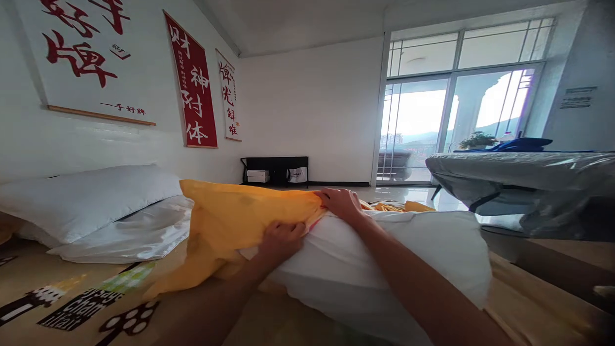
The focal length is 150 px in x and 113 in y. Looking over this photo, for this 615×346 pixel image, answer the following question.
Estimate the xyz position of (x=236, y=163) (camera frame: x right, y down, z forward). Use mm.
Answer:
(-1157, -205, 2328)

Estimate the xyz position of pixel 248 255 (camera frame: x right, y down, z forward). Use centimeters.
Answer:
(-13.6, 24.9, 32.9)

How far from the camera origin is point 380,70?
7.942 ft

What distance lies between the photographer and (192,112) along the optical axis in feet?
4.68

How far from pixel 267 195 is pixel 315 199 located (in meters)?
0.12

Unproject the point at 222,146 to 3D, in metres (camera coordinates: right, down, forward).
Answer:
(-1.185, -0.495, 1.938)

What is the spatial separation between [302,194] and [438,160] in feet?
5.21

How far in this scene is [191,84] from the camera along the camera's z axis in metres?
1.37

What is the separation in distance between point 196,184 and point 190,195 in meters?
0.04

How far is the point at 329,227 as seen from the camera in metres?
0.34

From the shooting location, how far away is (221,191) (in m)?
0.38

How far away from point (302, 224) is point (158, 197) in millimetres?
930

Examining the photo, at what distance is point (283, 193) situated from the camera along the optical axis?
40.4 cm

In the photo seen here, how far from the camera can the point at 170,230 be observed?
1.824ft

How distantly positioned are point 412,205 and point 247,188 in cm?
75.6

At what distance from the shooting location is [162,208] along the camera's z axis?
0.67m

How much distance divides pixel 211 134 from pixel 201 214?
1.87 m

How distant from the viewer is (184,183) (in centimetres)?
36.2
